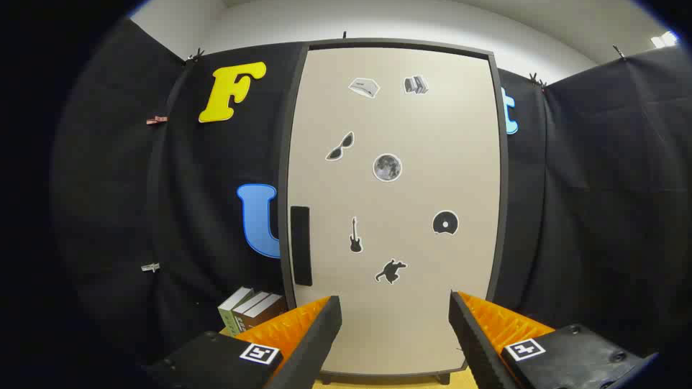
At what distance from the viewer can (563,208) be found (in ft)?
2.450

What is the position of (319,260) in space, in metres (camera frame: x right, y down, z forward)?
(-0.044, 0.117, 0.354)

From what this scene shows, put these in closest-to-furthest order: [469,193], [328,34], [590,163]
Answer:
[469,193]
[590,163]
[328,34]

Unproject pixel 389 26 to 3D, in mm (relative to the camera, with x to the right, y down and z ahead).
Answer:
(153, -947, 858)

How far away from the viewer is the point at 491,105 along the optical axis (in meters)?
0.309

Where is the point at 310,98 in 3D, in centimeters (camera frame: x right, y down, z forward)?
(-6.4, -17.7, 35.3)

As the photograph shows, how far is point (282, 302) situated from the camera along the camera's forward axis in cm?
55.1

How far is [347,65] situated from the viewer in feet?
1.128

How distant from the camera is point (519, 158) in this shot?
2.979ft

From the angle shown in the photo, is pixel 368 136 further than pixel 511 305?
No

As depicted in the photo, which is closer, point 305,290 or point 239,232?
point 305,290

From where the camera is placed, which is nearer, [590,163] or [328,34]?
[590,163]

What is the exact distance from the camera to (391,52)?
1.088 feet

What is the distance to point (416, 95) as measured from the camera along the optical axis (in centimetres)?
32.9

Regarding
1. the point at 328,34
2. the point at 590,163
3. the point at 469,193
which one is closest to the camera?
the point at 469,193

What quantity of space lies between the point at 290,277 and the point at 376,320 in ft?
0.543

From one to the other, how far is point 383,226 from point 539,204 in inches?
42.22

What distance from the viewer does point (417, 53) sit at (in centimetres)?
32.5

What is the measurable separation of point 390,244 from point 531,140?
3.629 ft

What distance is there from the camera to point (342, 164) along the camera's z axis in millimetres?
347

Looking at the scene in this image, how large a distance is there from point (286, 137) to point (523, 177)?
1.098 m

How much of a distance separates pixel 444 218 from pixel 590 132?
3.060ft

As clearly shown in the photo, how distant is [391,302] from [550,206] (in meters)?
1.047
